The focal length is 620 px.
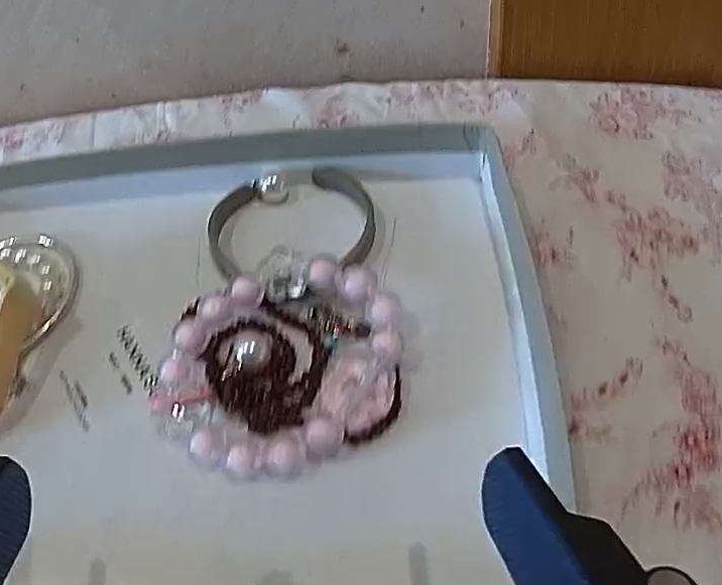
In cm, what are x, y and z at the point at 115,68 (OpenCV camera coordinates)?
(-13.9, -13.2, 32.5)

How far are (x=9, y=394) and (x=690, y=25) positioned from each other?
0.386 m

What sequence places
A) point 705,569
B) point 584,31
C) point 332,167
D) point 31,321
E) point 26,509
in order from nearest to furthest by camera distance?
point 26,509 < point 705,569 < point 31,321 < point 332,167 < point 584,31

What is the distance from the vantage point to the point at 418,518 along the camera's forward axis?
0.184 m

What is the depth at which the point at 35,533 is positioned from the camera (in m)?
0.179

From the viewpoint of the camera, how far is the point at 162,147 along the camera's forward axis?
0.256 m

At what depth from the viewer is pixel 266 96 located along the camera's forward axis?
31.7cm

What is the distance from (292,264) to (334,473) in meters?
0.077

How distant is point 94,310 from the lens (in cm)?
23.5

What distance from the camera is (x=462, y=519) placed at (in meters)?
0.183

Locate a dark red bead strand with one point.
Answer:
(270,383)

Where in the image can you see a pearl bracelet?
[48,267]

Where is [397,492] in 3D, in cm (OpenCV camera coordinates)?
(1.3, 6.3, 18.8)

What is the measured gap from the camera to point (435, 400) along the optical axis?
0.207 metres

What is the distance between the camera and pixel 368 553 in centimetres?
17.7

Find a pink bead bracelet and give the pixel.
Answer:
(290, 433)

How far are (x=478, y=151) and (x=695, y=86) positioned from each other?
0.597 feet

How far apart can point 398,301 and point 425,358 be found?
2.2 cm

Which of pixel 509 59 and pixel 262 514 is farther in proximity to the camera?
pixel 509 59

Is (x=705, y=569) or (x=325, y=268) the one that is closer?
(x=705, y=569)

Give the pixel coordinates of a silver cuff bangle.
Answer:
(295, 222)
